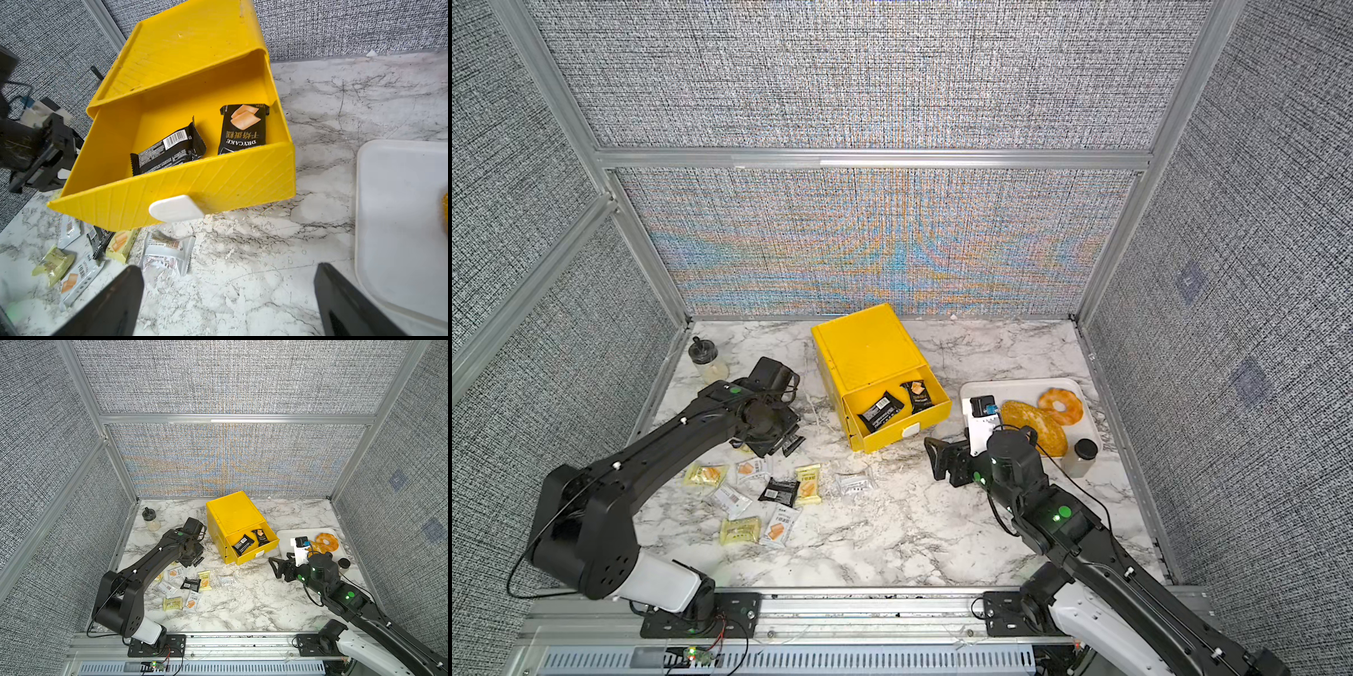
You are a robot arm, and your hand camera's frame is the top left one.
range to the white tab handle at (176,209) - 5.8 in.
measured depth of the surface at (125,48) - 10.7 in.
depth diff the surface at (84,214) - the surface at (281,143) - 2.3 in.
